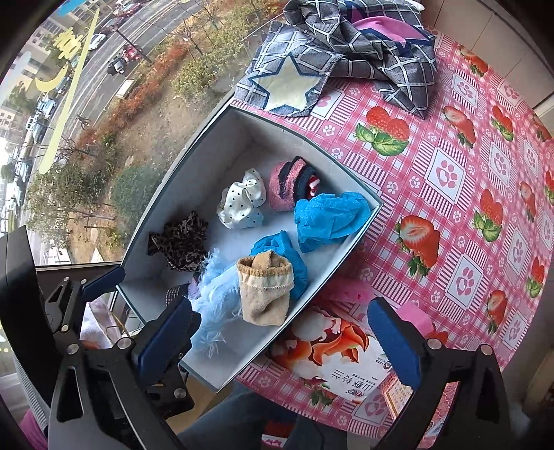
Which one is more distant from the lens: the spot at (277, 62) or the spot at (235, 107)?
the spot at (277, 62)

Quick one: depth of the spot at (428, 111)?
25.6 centimetres

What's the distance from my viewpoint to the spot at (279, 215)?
28.6 centimetres

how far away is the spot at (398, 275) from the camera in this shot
26.1 centimetres

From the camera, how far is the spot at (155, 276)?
31.0 centimetres

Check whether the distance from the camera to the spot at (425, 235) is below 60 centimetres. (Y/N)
Y

